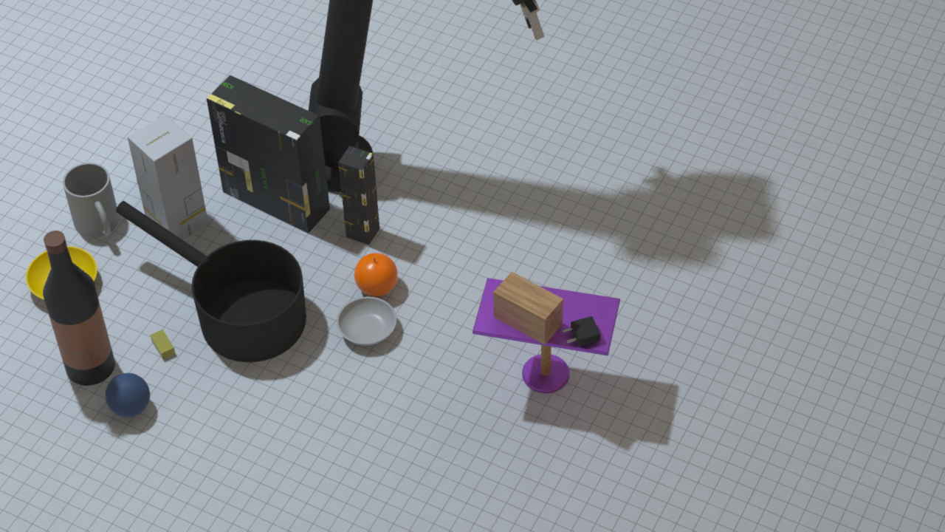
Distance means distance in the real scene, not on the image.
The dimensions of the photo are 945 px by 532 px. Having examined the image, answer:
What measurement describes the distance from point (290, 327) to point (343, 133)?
346 millimetres

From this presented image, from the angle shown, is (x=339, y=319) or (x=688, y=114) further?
(x=688, y=114)

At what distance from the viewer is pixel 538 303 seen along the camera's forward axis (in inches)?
109.32

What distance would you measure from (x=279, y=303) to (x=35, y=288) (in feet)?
1.28

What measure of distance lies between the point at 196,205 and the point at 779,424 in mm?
988

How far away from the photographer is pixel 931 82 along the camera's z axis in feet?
10.95

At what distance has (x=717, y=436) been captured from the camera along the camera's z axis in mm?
2874

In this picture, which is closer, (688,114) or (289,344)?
(289,344)

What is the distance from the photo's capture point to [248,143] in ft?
10.03

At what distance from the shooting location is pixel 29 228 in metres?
3.16

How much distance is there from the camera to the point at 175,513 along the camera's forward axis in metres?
2.81

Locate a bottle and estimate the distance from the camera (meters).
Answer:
(76, 316), 2.830 meters

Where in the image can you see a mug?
(91, 199)

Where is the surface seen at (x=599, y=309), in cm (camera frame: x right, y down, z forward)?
(18.7, 6.5, 284.2)

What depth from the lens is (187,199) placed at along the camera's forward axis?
3.09 meters

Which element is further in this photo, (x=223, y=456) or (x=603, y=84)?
(x=603, y=84)

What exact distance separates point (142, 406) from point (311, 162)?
47.2 cm

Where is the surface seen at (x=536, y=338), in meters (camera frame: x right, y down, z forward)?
(0.093, 0.104, 2.804)

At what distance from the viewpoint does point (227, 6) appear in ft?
11.47
